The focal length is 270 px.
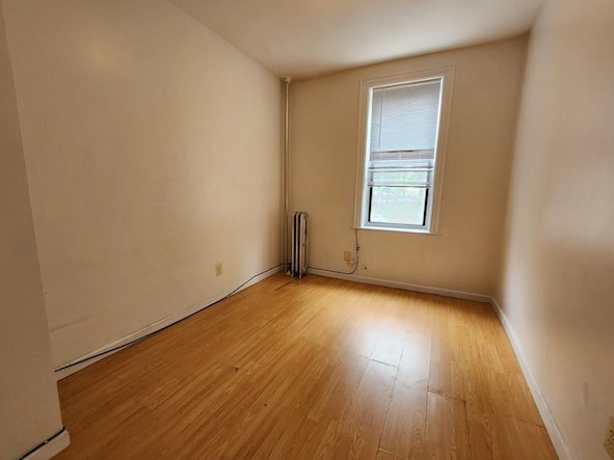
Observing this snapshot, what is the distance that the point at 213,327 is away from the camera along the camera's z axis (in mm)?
2126

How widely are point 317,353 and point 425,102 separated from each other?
265cm

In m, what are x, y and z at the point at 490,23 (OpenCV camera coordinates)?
(1.46, -1.64, 2.21)

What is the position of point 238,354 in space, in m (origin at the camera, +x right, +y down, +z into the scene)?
(-0.47, 0.85, 1.79)

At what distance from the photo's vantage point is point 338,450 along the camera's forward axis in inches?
44.9

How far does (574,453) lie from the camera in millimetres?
1087

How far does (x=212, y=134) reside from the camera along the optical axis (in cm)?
239

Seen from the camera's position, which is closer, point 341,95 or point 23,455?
point 23,455

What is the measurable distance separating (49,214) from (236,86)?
1934 mm

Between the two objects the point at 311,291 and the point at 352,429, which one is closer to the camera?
the point at 352,429

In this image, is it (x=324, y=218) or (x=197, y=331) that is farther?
(x=324, y=218)

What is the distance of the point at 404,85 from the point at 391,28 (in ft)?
2.40

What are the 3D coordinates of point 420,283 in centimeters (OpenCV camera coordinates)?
(126, 61, 305)

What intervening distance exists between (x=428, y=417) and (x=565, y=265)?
3.23 feet

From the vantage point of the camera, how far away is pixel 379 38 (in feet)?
7.88

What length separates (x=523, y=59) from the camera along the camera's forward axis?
2420mm

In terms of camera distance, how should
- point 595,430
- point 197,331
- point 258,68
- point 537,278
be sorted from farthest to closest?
point 258,68, point 197,331, point 537,278, point 595,430

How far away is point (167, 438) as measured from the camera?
1.16 m

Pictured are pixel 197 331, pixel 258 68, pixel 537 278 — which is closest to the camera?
pixel 537 278

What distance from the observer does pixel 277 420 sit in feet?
4.20

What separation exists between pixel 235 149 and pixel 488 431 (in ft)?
9.01

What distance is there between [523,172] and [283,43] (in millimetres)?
2307

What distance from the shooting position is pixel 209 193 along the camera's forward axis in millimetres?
2419
